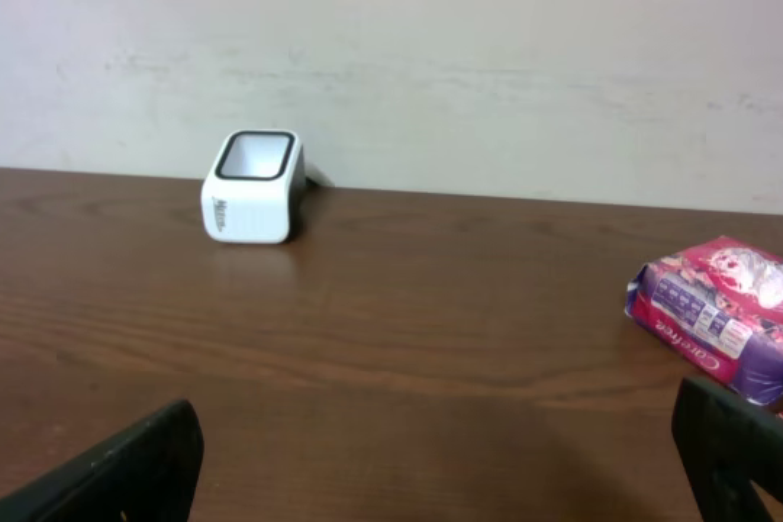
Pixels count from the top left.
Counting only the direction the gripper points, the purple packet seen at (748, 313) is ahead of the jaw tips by 0.199 m.
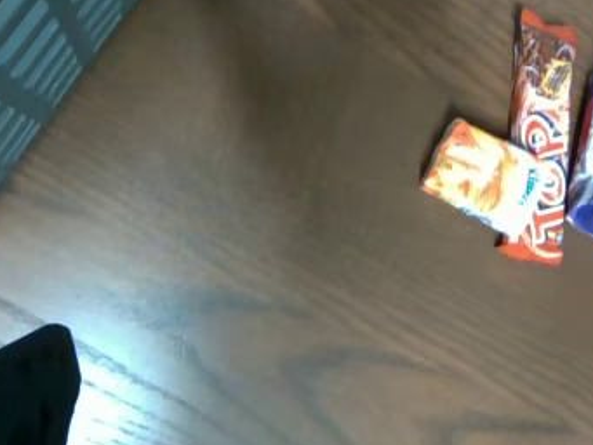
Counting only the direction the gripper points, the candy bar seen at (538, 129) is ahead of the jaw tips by 0.299 m.
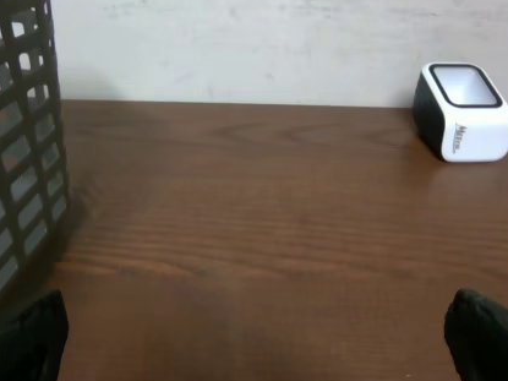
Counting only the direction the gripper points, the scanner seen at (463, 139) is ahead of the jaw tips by 0.356 m.
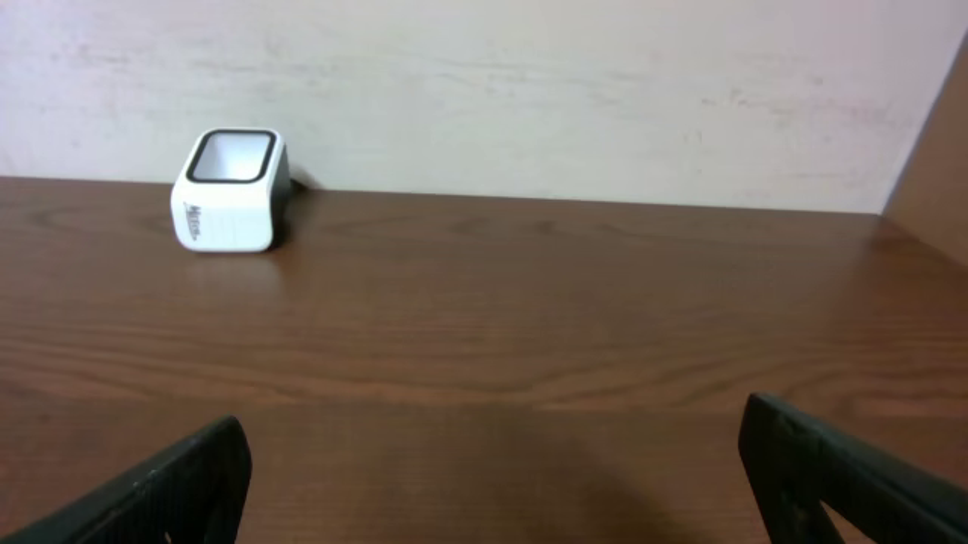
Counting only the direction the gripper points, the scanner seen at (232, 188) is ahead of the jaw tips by 0.361 m.
